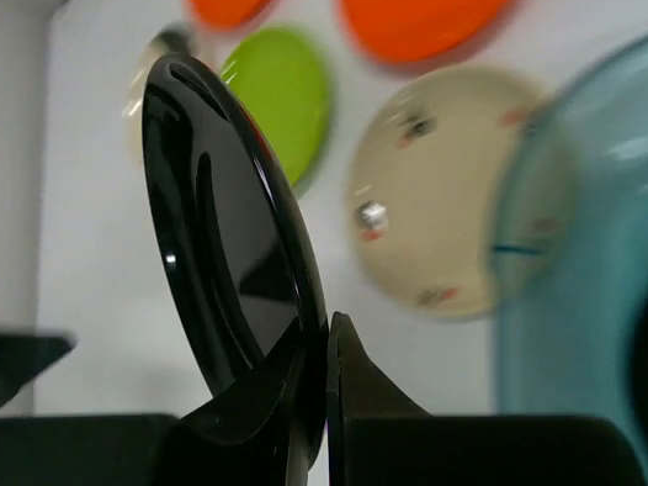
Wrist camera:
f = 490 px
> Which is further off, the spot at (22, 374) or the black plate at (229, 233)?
My answer is the spot at (22, 374).
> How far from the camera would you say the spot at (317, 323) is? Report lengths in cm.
The camera is 12 cm from the spot at (317, 323).
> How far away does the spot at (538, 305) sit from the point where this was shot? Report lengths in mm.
Its depth is about 266 mm.
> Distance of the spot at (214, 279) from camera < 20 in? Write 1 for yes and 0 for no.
1
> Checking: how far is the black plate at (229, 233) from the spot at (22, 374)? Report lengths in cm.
26 cm
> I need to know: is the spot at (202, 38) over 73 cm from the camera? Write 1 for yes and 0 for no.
0
